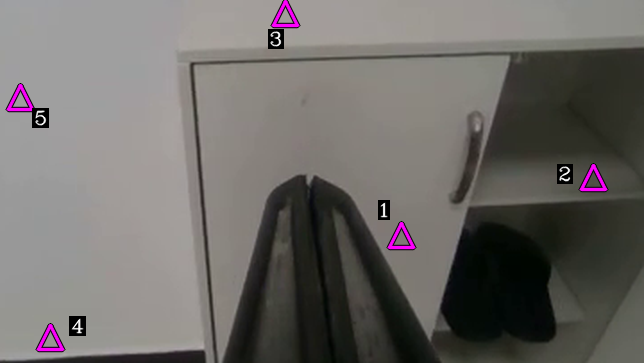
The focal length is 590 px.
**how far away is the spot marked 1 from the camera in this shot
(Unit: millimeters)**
It's roughly 524 millimetres from the lens.

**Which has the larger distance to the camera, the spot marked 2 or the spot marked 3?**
It would be the spot marked 2.

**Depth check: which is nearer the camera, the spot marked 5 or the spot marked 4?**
The spot marked 5 is closer to the camera.

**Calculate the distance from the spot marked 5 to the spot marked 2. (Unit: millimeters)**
Around 642 millimetres, point to point.

